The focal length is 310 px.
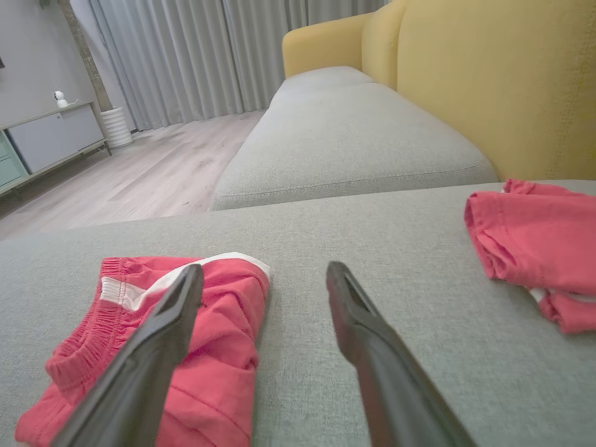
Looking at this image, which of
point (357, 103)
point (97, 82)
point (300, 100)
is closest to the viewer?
point (357, 103)

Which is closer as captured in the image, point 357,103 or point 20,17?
point 357,103

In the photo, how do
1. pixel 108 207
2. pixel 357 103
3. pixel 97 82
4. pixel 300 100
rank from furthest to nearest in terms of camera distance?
pixel 97 82 > pixel 108 207 > pixel 300 100 > pixel 357 103

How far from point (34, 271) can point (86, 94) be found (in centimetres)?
338.3

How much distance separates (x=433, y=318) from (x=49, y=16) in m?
3.803

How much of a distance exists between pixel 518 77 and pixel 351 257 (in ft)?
1.614

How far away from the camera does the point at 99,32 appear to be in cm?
324.8

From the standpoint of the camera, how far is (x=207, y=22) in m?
3.219

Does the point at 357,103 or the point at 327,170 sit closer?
the point at 327,170

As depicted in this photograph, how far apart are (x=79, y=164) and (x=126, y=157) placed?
0.550 meters

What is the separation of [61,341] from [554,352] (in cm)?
36.7

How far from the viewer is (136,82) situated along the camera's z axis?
3.502 metres

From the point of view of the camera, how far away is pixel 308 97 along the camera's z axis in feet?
4.198

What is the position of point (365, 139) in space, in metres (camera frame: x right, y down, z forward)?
(0.138, -0.174, 0.675)

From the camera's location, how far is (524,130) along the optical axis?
1.805ft

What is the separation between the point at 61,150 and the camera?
7.222ft

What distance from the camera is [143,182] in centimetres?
187.9

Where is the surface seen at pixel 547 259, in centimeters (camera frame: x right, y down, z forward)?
(17.4, 2.5, 22.9)

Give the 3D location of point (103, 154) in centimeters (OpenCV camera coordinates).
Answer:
(-194.3, -70.2, 289.6)

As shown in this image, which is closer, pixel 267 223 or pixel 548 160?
pixel 267 223

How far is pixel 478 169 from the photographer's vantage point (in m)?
0.582

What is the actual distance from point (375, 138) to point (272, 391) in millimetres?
599

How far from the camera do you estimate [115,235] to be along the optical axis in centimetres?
41.5
